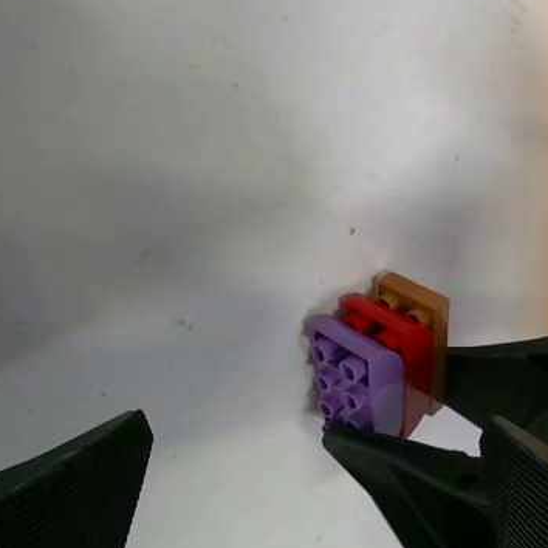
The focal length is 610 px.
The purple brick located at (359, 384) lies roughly 9 cm from the fingertips.
